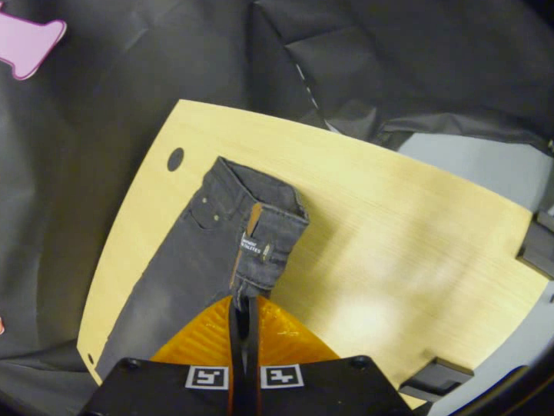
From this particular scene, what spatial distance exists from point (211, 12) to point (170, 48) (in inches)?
6.20

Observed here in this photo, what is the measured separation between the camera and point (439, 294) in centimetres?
19.2

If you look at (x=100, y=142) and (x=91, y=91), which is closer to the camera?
(x=91, y=91)

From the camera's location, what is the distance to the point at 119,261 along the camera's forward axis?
50.3 cm

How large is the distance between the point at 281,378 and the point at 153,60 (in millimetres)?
660

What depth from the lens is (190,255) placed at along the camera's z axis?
0.363 meters

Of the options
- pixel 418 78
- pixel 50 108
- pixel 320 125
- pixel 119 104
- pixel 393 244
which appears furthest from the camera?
pixel 320 125

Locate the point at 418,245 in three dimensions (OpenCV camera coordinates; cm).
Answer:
(14.4, 4.4, 21.8)

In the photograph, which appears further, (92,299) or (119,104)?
(92,299)

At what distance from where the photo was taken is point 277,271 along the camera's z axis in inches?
5.97

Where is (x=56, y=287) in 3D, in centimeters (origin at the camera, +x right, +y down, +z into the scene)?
(-62.6, 28.0, 46.8)

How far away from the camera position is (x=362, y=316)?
0.741ft

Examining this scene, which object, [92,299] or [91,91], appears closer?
[91,91]

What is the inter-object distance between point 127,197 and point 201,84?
393 millimetres

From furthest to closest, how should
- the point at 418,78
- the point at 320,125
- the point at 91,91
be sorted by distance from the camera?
the point at 320,125 → the point at 418,78 → the point at 91,91

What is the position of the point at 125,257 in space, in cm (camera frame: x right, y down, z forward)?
(-34.6, 13.8, 48.6)

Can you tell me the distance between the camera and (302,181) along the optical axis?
0.303 meters

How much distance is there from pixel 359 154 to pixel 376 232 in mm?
103

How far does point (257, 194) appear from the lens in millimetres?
316

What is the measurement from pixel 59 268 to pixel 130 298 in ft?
0.933

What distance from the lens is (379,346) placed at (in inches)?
8.10

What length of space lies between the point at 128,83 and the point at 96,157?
0.215 meters

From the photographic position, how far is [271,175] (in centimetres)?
32.9
